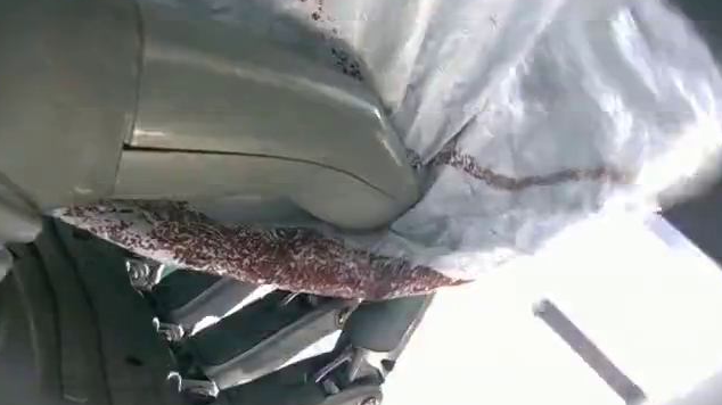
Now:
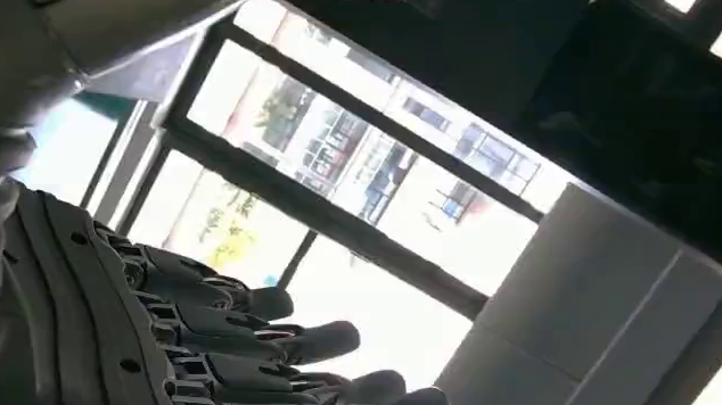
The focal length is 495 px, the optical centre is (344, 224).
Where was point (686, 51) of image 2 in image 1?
out of view
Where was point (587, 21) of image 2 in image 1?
out of view
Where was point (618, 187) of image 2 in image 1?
out of view
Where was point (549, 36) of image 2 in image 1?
out of view
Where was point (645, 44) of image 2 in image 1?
out of view
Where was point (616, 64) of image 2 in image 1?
out of view
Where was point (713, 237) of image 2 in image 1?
out of view
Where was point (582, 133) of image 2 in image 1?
out of view
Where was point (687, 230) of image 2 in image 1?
out of view
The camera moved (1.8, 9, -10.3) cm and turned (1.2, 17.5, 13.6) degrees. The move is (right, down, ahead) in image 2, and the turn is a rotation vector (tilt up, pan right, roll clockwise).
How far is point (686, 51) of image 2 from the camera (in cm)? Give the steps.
Same point in image 1: out of view, so can't triangulate
Depth by eye ≈ 37.9 cm
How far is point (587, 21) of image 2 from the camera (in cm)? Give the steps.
Same point in image 1: out of view, so can't triangulate
Depth by eye ≈ 38.3 cm
